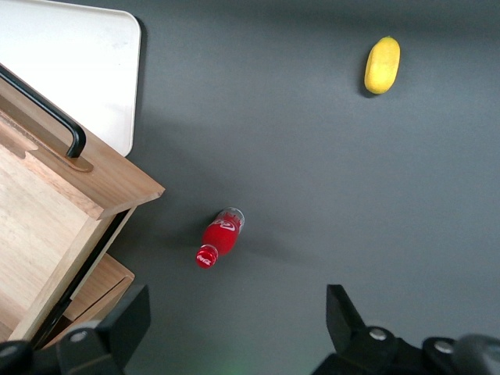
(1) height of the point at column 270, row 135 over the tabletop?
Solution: approximately 0.0 centimetres
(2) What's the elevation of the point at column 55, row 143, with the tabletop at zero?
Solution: approximately 26.9 centimetres
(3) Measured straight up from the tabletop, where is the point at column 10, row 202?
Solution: approximately 20.6 centimetres
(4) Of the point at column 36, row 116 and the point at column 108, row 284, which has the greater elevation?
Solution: the point at column 36, row 116
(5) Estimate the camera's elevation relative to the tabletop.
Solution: approximately 57.1 centimetres
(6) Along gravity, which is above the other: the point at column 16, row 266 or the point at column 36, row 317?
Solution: the point at column 36, row 317
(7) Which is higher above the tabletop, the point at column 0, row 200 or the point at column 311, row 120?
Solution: the point at column 0, row 200
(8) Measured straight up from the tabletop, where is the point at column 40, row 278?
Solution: approximately 20.8 centimetres
